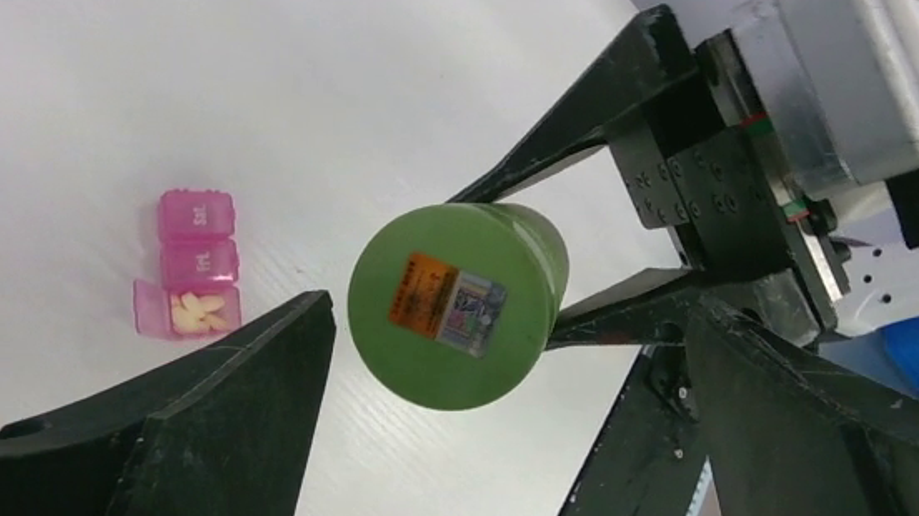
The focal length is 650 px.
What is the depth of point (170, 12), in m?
0.420
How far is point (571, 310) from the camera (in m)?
0.237
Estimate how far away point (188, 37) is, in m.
0.423
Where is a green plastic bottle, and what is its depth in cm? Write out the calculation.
Position in the image: (457, 287)
Opposite edges: (348, 303), (558, 310)
Apparent size = √((558 - 348)² + (310 - 303)²) = 210 px
Actual size ≈ 5.0 cm
Depth = focal length × actual size / apparent size = 650 × 5.0 / 210 = 15.5 cm
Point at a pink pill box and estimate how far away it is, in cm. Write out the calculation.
Position in the image: (190, 215)
Opposite edges: (196, 190), (196, 240)
Apparent size = 240 - 190 = 50 px
Actual size ≈ 3.0 cm
Depth = focal length × actual size / apparent size = 650 × 3.0 / 50 = 39.0 cm
